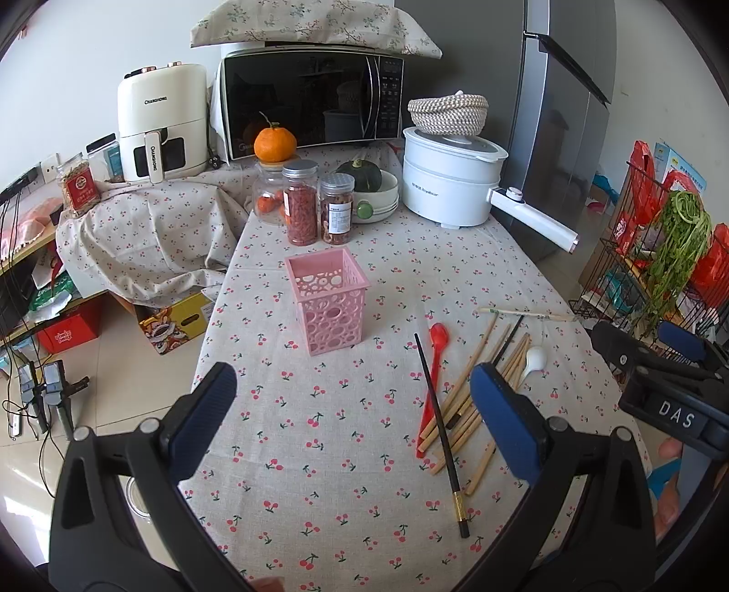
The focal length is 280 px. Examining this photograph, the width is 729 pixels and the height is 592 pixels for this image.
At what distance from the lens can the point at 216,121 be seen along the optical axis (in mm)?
515

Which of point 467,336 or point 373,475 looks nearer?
point 373,475

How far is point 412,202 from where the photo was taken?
582 mm

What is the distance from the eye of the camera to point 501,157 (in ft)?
1.487

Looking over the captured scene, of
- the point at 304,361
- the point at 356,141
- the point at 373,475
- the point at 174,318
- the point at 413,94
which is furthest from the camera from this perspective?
the point at 413,94

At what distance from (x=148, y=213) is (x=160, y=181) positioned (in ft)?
0.276

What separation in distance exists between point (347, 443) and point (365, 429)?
0.024 metres

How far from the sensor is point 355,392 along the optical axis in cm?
29.8

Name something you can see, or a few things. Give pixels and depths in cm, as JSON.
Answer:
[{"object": "white spoon", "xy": [533, 360], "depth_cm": 30.9}, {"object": "air fryer", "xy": [160, 123], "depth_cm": 42.9}, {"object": "white electric pot", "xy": [451, 178], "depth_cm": 48.8}, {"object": "pink perforated utensil holder", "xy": [328, 298], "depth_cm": 28.0}, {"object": "squash", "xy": [369, 182], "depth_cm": 52.9}, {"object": "red spoon", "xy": [435, 364], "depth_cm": 32.5}]

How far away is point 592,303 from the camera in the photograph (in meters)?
0.467

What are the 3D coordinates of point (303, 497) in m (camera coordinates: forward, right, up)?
(0.203, -0.045, -0.196)

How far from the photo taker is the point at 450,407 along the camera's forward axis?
0.917ft

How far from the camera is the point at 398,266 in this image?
472mm

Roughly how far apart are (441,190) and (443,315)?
0.875 ft

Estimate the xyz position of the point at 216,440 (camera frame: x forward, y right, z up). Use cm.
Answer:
(23.8, -14.3, -16.3)

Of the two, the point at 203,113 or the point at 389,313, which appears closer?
the point at 389,313

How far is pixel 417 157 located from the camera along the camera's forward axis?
0.510 metres

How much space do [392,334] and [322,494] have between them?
0.218m
